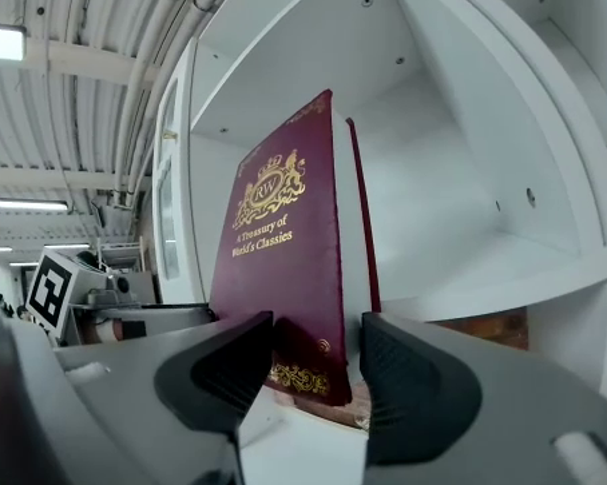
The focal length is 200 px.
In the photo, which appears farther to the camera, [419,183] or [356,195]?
[419,183]

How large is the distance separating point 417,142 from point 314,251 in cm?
30.3

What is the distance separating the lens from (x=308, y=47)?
0.649ft

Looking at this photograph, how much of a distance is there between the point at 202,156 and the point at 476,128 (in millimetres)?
421

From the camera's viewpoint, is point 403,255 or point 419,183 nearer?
point 419,183

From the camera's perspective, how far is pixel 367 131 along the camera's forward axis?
13.30 inches

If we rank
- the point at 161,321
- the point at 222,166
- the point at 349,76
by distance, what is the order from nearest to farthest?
1. the point at 161,321
2. the point at 349,76
3. the point at 222,166

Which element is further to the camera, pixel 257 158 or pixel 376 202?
pixel 376 202

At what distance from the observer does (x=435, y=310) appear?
8.9 cm

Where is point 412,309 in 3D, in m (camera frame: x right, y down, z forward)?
(0.056, 0.036, 0.096)

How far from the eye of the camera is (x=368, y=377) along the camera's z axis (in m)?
0.100

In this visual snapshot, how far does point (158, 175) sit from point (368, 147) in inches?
19.81

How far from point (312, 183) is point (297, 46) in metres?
0.230

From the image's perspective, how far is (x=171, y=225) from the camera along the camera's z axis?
0.388 metres

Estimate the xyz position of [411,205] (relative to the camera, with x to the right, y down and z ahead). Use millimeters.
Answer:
(180, -60, 305)

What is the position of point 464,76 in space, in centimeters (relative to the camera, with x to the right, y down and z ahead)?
(14.1, -14.3, 11.0)

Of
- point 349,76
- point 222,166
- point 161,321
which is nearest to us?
point 161,321

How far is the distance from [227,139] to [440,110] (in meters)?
0.404

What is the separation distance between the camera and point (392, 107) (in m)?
0.298

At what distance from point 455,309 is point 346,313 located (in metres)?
0.055

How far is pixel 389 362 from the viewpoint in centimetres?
8.1

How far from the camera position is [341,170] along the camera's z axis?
0.396ft

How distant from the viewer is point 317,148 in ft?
0.412
